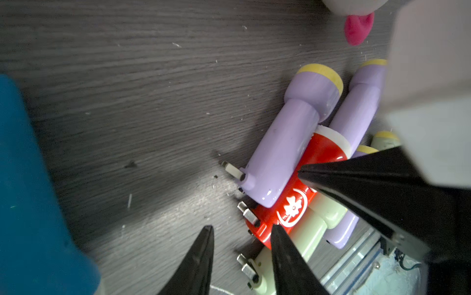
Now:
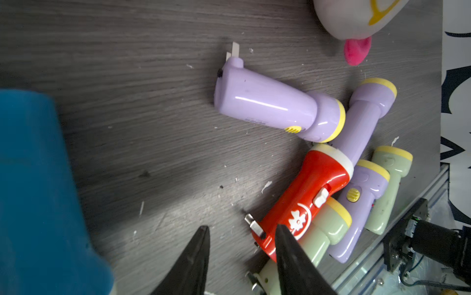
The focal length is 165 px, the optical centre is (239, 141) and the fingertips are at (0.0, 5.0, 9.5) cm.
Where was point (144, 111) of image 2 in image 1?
[126, 96]
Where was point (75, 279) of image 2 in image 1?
[53, 281]
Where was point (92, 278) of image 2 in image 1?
[74, 278]
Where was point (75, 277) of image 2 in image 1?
[53, 278]
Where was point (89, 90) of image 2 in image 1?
[60, 71]
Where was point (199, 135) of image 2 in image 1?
[190, 122]
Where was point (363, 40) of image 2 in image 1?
[366, 16]
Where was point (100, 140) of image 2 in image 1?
[77, 128]
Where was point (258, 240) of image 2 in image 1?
[251, 228]
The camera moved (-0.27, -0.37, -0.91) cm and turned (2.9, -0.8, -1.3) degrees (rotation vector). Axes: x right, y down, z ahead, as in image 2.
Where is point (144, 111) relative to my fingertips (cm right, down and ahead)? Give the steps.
Match in image 1: (126, 96)
Lens distortion: small
Without the rotation = (126, 96) rotated by (-2.9, 0.8, 1.3) degrees = (132, 103)
Parallax in x = 132 - 144 = -12 px
Pixels from centre = 132 - 239 = -107 px
Depth = (focal length * move right - pixels from centre * move ahead) / parallax = (165 * (-0.27) - (-107) * (-0.91)) / (-12) = (-44.55 - 97.37) / (-12) = -141.92 / (-12) = 11.8 cm
Right of the camera ≈ -6.9 cm
Down from the camera ≈ -2.0 cm
Offset = (right, down, depth) - fingertips = (-6.9, -2.0, 11.8) - (0.0, 5.0, 9.5) = (-6.9, -7.0, 2.3) cm
Between the fingers? no
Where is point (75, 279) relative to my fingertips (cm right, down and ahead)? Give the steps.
Match in image 1: (53, 281)
Lens distortion: small
Without the rotation = (53, 281) rotated by (-2.9, 0.8, 1.3) degrees = (47, 289)
Parallax in x = 47 - 75 = -28 px
Pixels from centre = 47 - 239 = -192 px
Depth = (focal length * move right - pixels from centre * move ahead) / parallax = (165 * (-0.27) - (-192) * (-0.91)) / (-28) = (-44.55 - 174.72) / (-28) = -219.27 / (-28) = 7.8 cm
Right of the camera ≈ -7.8 cm
Down from the camera ≈ 6.2 cm
Offset = (right, down, depth) - fingertips = (-7.8, 6.2, 7.8) - (0.0, 5.0, 9.5) = (-7.8, 1.2, -1.7) cm
Between the fingers? no
